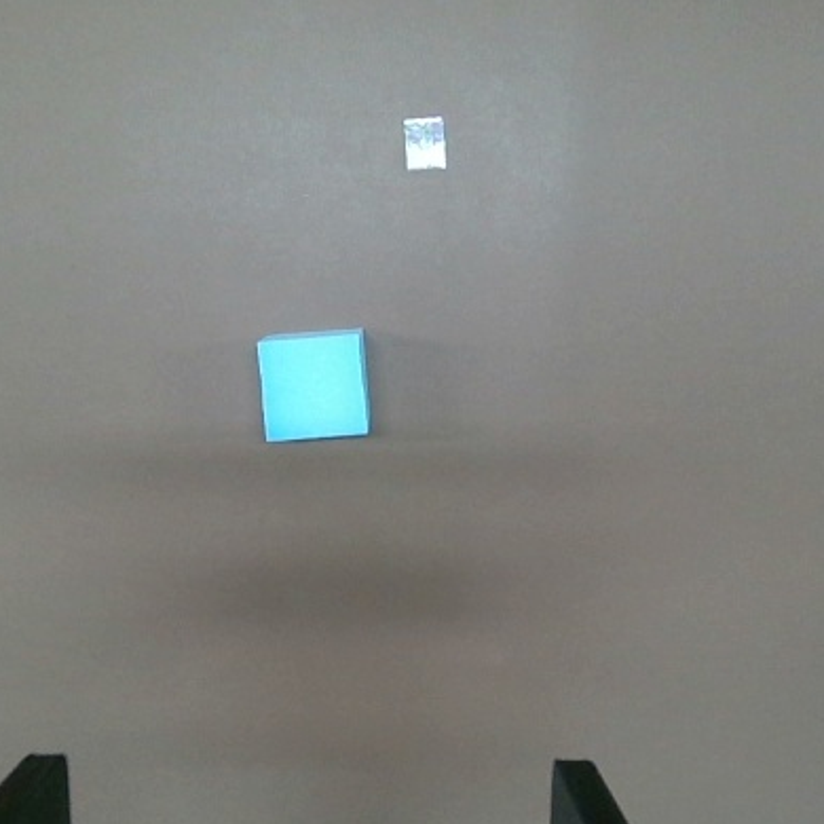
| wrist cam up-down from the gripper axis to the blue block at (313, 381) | 0.083 metres up |
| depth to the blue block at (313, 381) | 0.483 metres |
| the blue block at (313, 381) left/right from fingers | 0.021 metres to the left |
